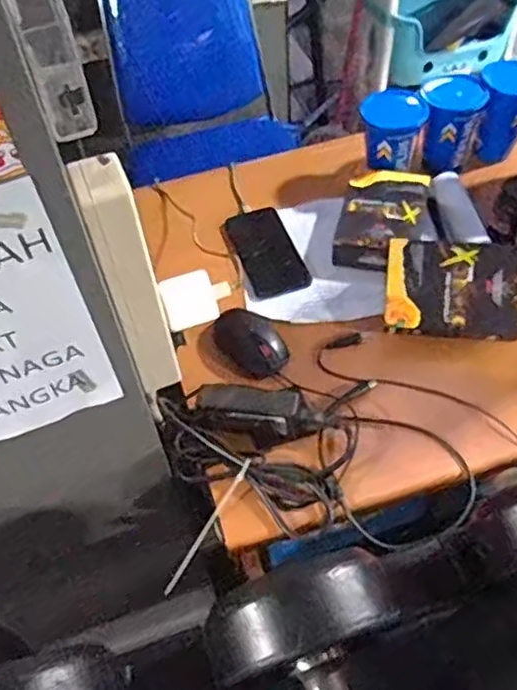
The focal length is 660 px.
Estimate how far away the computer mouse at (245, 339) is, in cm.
78.0
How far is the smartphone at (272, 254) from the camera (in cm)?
88.5
